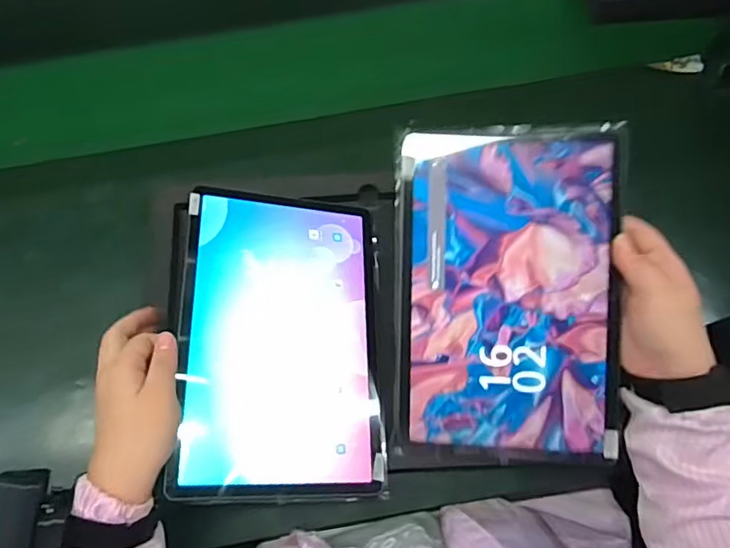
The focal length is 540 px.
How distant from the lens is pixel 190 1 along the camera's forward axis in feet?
2.258

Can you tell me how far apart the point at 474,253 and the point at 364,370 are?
0.135m

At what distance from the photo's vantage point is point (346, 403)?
449mm

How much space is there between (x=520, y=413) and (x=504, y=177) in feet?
0.611

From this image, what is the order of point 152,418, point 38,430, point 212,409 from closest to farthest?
point 152,418, point 212,409, point 38,430

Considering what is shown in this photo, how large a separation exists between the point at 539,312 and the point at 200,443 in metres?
0.276

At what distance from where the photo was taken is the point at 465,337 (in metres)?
0.437

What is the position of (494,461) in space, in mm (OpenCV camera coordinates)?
(104, 149, 438)

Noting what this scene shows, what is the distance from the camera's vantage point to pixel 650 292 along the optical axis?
1.315 ft

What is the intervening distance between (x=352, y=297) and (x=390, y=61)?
1.446 feet

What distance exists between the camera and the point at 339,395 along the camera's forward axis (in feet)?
1.474

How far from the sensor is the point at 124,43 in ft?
2.140

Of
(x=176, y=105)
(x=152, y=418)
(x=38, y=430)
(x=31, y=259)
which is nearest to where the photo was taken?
(x=152, y=418)

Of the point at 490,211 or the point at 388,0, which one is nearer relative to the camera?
the point at 490,211

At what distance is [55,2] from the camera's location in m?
0.586

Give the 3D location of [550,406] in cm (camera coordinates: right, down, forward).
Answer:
(14.5, 10.3, 43.1)

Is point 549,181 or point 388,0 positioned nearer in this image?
point 549,181

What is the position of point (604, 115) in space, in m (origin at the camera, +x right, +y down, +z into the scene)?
(0.283, -0.187, 0.654)

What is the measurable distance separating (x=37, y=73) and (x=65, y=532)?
48.8cm

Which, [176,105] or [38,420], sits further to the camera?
[176,105]

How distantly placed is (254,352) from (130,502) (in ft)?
0.453

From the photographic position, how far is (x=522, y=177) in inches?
16.83

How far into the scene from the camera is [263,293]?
0.456 metres
